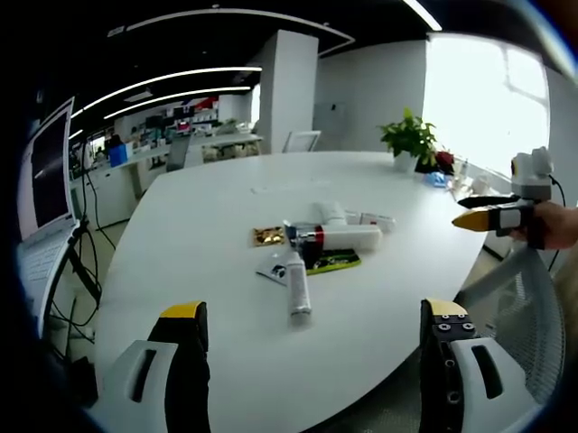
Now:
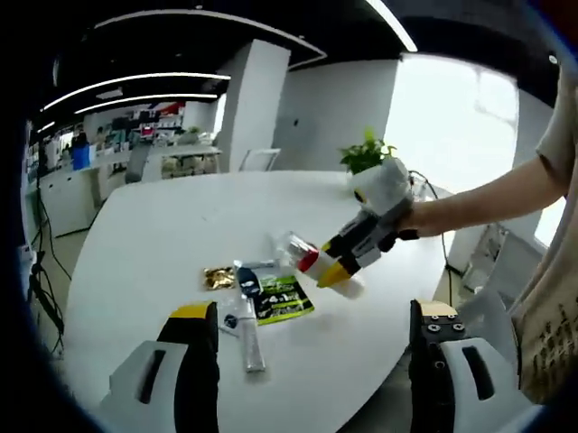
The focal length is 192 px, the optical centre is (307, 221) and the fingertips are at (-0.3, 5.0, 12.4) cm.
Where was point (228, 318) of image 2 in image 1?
[277, 268]
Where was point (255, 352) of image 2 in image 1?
[301, 296]
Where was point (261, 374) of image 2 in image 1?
[306, 317]
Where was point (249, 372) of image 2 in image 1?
[294, 313]
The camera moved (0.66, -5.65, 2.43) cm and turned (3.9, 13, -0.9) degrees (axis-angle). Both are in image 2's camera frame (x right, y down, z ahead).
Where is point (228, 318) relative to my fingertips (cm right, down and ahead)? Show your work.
Same point in image 1: (277, 268)
Lens distortion: too large to triangulate
Depth by eye ~ 25.6 cm
Right of the camera ~ -12.5 cm
Down from the camera ~ 15.4 cm
Offset = (right, down, depth) - fingertips = (-12.5, 15.4, 25.6) - (-0.3, 5.0, 12.4) = (-12.2, 10.4, 13.2) cm
Is that point where the fingertips would close? no
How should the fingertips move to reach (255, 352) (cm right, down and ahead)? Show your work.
Same point in image 1: (301, 296)
Lens distortion: too large to triangulate
Depth by eye ~ 19.3 cm
Right of the camera ~ -6.6 cm
Down from the camera ~ 16.5 cm
Offset = (right, down, depth) - fingertips = (-6.6, 16.5, 19.3) - (-0.3, 5.0, 12.4) = (-6.3, 11.5, 6.9) cm
Is that point where the fingertips would close? no
